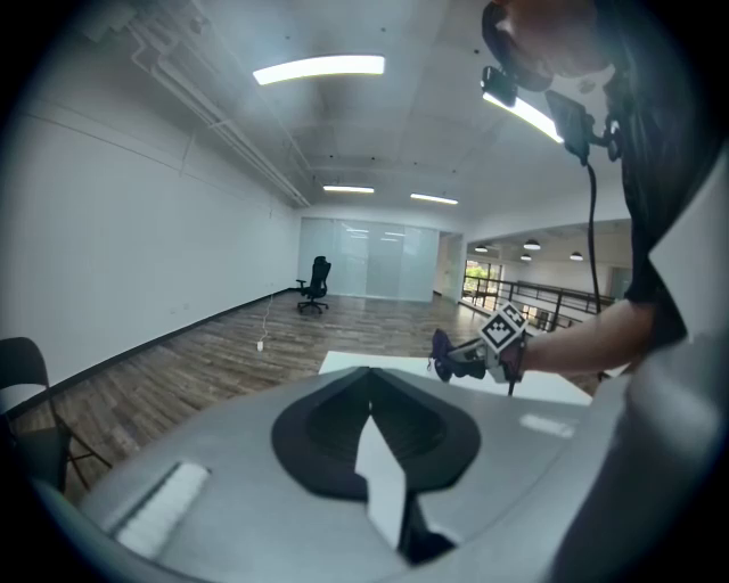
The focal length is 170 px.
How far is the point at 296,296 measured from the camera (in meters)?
4.195

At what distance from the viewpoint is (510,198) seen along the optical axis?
2906 mm

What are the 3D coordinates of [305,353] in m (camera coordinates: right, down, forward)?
(-0.674, 0.736, 1.836)

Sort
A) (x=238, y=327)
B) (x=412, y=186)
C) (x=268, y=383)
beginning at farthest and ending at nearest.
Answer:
(x=412, y=186)
(x=238, y=327)
(x=268, y=383)

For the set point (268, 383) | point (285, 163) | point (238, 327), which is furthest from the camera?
point (285, 163)

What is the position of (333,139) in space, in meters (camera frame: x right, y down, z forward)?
(-0.639, -2.997, 2.777)

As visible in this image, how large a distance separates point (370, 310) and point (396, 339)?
4.405 ft

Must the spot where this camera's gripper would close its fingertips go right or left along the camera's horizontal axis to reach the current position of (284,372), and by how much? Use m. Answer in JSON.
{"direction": "left", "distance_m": 0.778}

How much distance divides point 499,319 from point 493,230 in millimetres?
4628

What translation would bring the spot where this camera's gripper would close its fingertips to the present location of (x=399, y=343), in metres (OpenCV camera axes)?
(0.460, 0.694, 2.169)

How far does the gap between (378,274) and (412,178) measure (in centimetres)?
273.2

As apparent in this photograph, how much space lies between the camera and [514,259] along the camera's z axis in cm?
446.7

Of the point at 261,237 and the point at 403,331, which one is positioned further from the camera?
the point at 261,237

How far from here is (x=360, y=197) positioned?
447.2 centimetres

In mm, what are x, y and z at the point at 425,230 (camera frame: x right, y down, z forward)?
(1704, -1658, 4590)

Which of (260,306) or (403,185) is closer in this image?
(260,306)

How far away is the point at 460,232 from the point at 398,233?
188.0 cm

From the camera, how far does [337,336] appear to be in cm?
235.3

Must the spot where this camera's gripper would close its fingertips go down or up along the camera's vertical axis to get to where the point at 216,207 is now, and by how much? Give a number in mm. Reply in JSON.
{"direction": "up", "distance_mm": 1288}

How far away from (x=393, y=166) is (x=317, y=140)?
180.5cm

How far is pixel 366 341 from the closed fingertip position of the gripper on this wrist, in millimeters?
2293

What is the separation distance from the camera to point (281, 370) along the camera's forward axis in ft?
4.879

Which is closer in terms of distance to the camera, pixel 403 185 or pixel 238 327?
pixel 238 327

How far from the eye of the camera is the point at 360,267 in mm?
4752

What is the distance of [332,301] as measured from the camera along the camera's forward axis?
4156mm

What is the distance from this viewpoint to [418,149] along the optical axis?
113.57 inches

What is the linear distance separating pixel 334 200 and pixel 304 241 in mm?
1434
